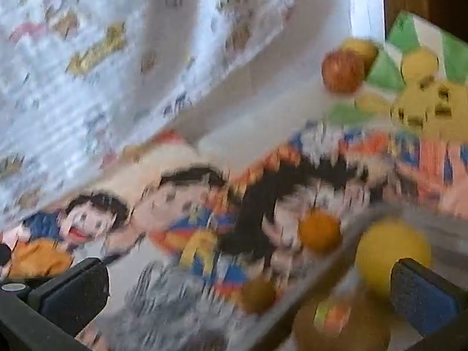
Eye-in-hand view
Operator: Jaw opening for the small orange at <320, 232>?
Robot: roughly 3.6 cm
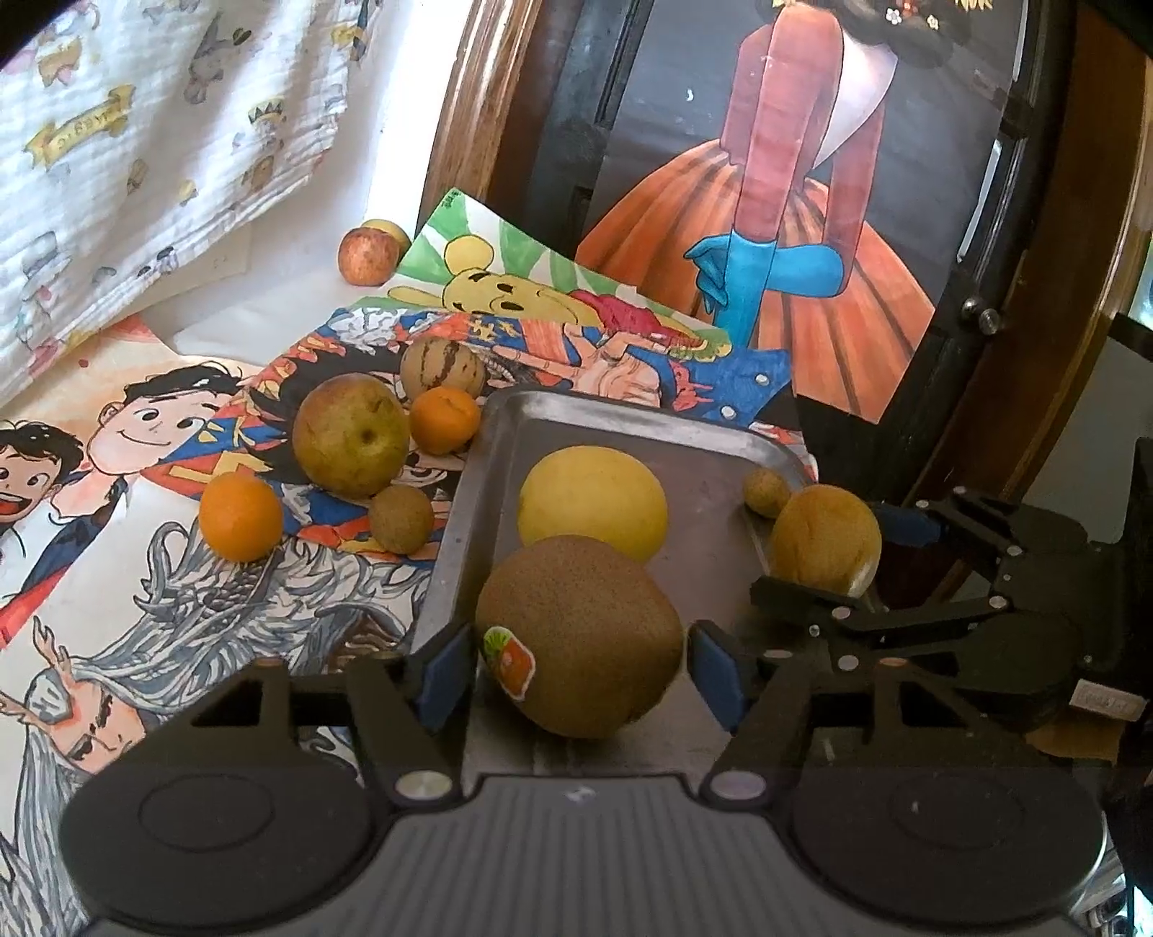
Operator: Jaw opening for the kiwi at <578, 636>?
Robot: roughly 4.8 cm
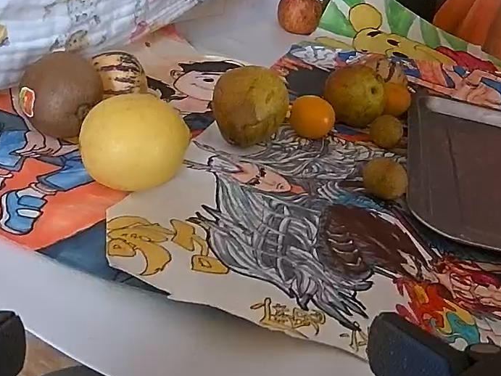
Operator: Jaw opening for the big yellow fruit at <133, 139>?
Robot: roughly 6.0 cm
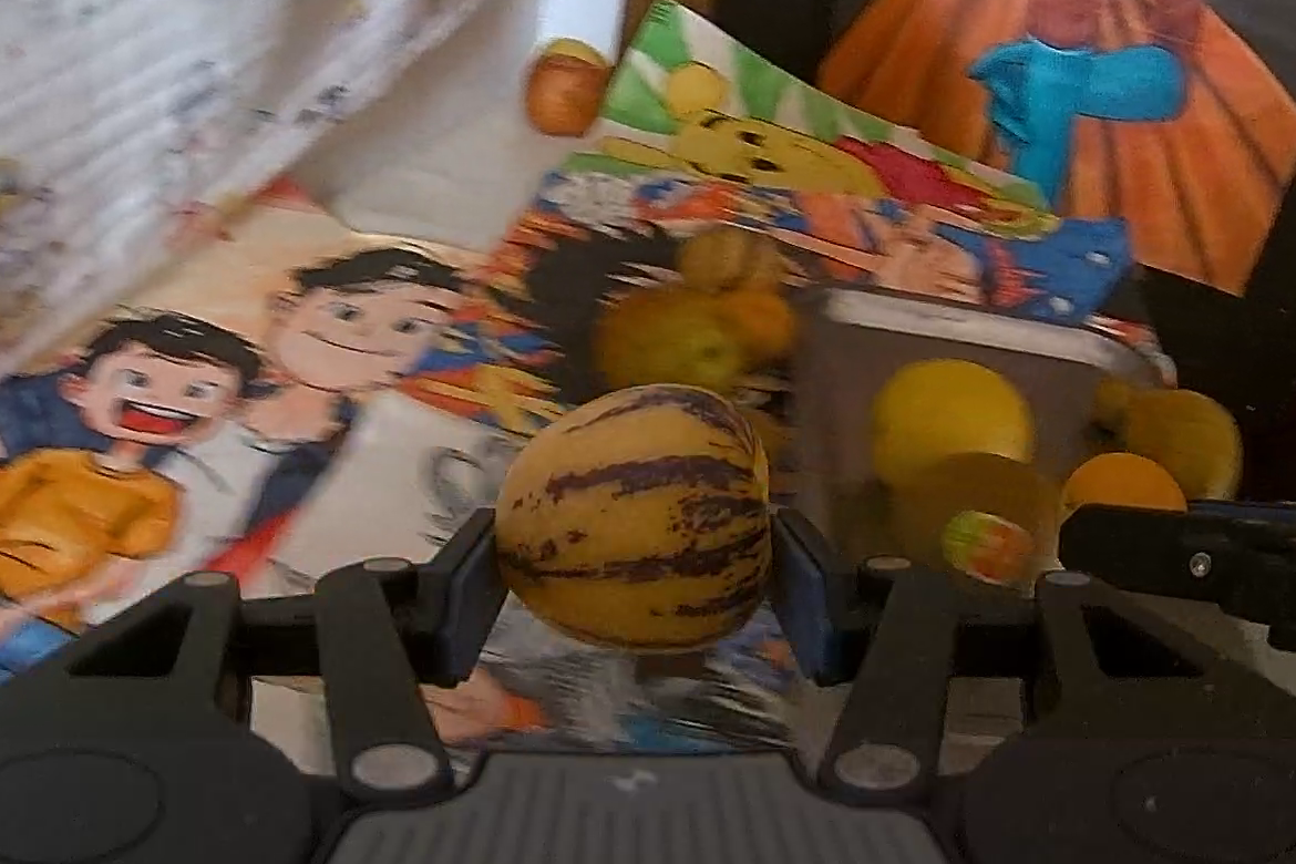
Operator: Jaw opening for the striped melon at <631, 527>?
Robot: roughly 4.6 cm
